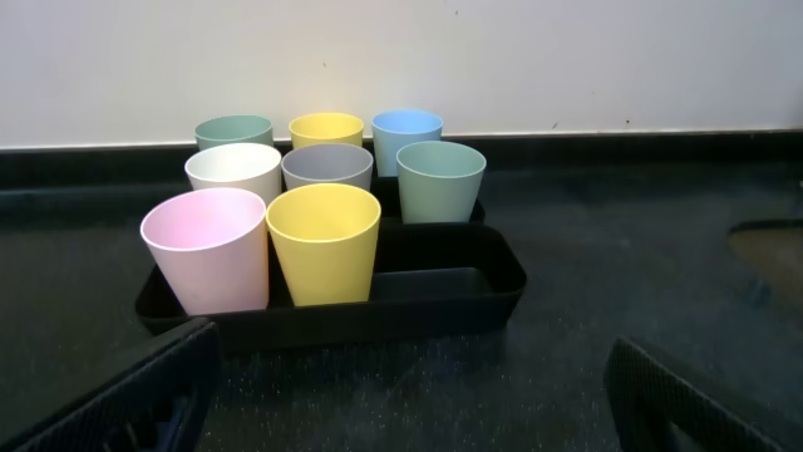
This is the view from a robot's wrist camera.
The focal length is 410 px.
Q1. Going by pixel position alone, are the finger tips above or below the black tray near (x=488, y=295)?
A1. The finger tips appear below the black tray near (x=488, y=295) in the image.

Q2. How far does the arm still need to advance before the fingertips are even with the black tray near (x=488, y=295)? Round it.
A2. Approximately 16 cm.

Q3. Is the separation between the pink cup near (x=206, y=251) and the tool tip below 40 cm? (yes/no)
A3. yes

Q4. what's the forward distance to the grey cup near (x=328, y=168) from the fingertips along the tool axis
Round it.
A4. It's 29 cm.

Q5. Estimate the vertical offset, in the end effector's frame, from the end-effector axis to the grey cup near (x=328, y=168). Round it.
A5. The up/down move of the end effector in its own frame that lines it up with the grey cup near (x=328, y=168) is 5 cm down.

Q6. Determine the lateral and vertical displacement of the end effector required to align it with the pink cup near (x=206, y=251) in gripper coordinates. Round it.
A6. In the gripper frame, pointing the fingers straight at the pink cup near (x=206, y=251) calls for a shift of 12 cm to the left and 4 cm down.

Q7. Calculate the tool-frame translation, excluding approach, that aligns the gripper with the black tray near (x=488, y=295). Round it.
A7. It's 6 cm to the right and 9 cm down.

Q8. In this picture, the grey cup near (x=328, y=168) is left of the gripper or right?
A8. That's left.

